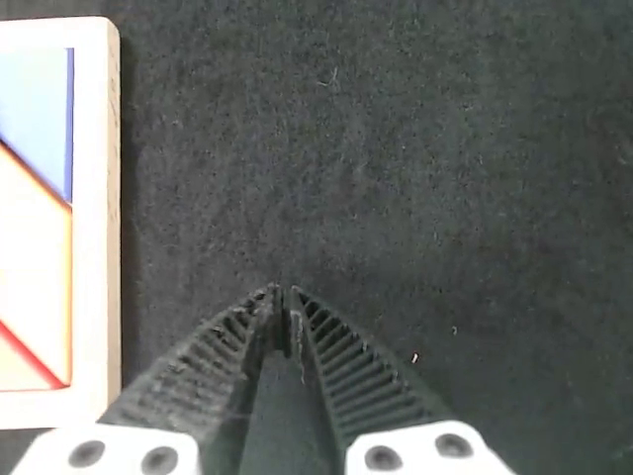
[INFO] sensor-to-surface at [594, 128] distance (inches): 5.5
[INFO] measured depth of the surface at [615, 172] (inches): 5.5
[INFO] depth at the surface at [580, 16] (inches): 5.5
[INFO] depth reading for the surface at [286, 17] (inches): 5.6
[INFO] the surface at [569, 193] range from camera (inches): 5.5
[INFO] the surface at [574, 378] camera distance (inches): 5.4
[INFO] the surface at [574, 378] / the surface at [530, 312] distance (inches): 1.0
